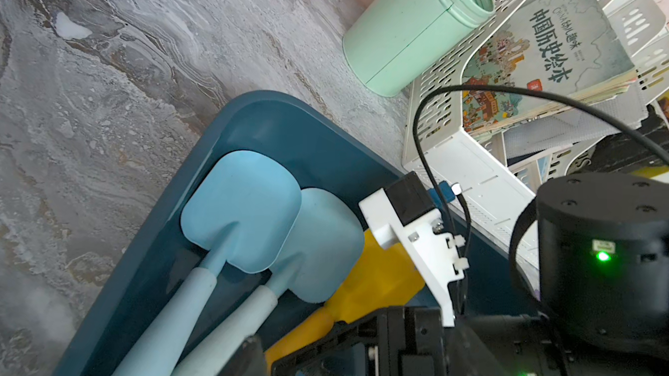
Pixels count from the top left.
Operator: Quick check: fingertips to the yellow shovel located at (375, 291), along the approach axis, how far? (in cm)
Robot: About 11.2 centimeters along the axis.
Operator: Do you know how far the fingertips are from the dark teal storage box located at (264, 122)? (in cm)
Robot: Close to 17.5 centimeters.
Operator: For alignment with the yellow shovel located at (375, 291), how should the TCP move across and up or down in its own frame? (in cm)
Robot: It's 1.2 centimeters to the right and 10.5 centimeters down in the gripper's frame.
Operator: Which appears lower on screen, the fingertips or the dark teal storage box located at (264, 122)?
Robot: In the image, the fingertips appear lower than the dark teal storage box located at (264, 122).
